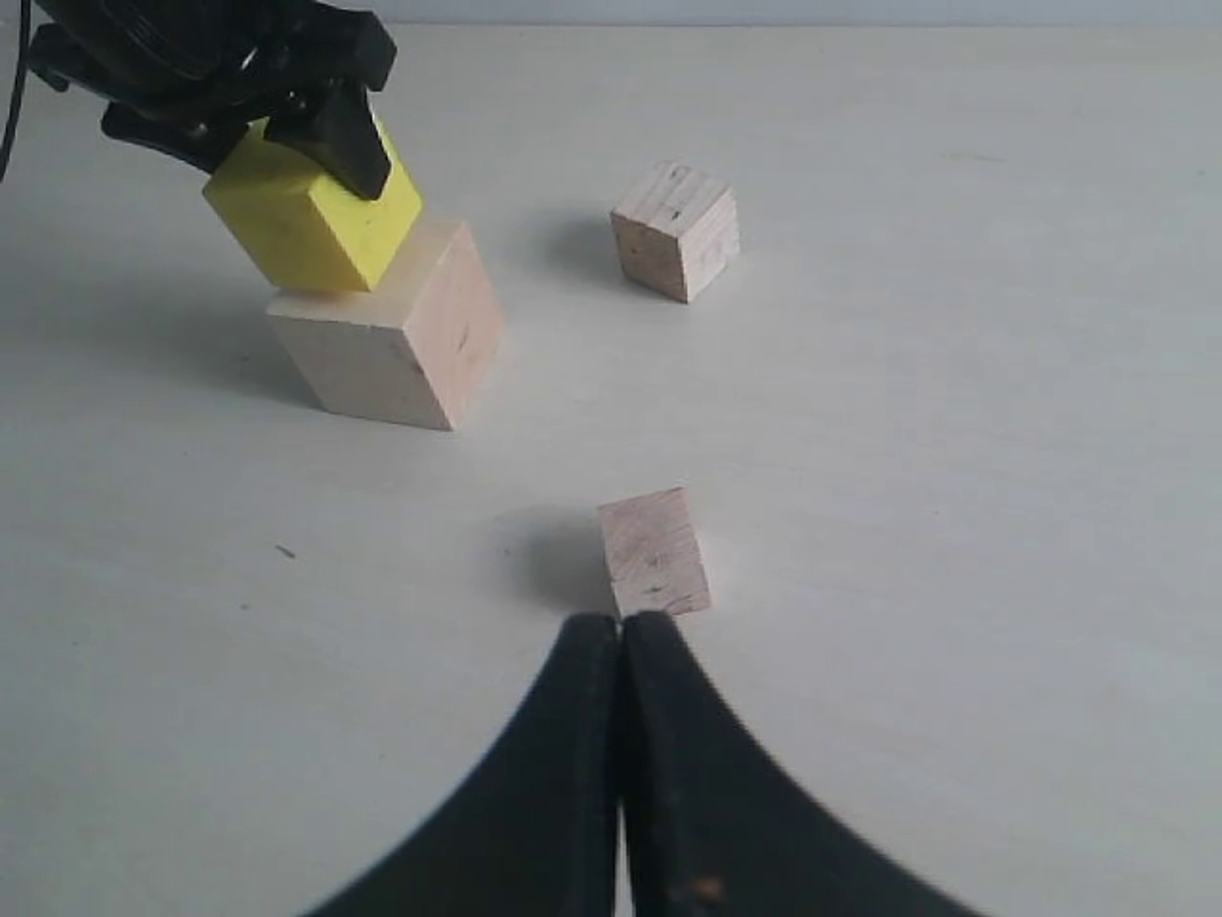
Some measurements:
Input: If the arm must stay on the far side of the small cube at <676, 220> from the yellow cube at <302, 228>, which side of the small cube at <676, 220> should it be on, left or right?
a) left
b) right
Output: b
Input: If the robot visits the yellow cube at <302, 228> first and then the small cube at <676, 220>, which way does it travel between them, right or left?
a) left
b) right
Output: b
